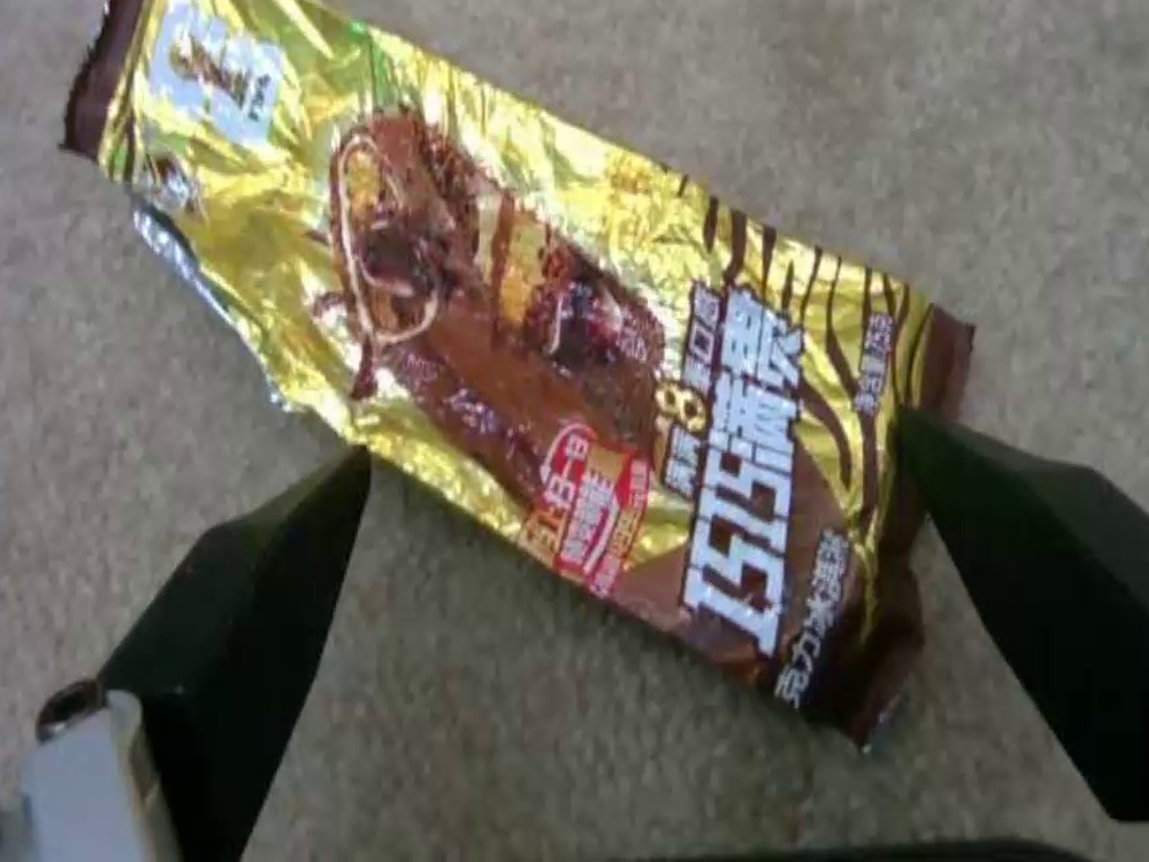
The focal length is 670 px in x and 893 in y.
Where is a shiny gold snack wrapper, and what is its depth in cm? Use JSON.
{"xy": [652, 386], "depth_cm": 12.9}
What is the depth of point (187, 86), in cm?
15.8
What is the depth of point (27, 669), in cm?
13.6
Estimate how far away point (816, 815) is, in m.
0.12
